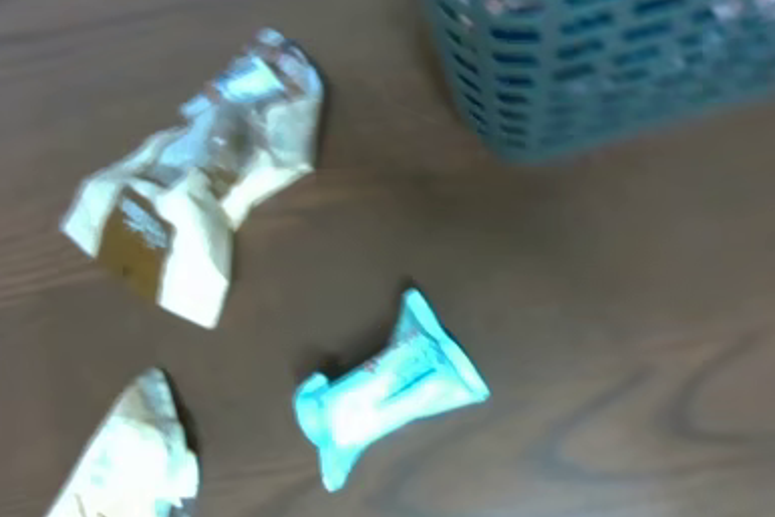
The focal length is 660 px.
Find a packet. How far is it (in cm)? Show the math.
Position in the image: (419, 379)
Edge pixels: (304, 431), (451, 341)
Size in pixels = sqrt((451 - 304)^2 + (431 - 341)^2) = 172 px
Actual size: about 11.4 cm
Depth = focal length * actual size / size in pixels = 660 * 11.4 / 172 = 43.7 cm
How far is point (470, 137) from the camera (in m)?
0.50
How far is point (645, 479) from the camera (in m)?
0.44
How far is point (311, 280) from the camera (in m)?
0.48
